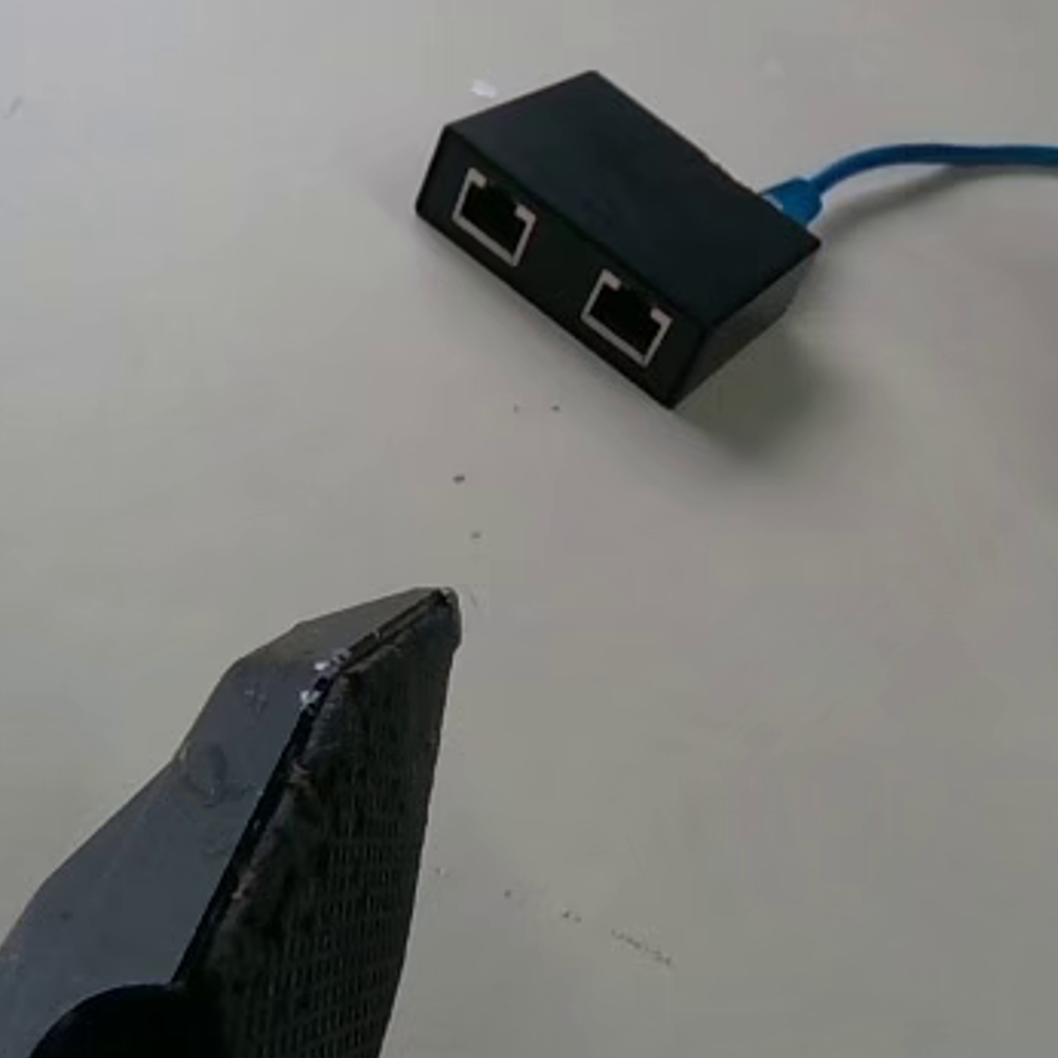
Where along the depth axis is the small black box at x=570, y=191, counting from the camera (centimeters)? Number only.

20.5

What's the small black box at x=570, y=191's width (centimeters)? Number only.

6.1

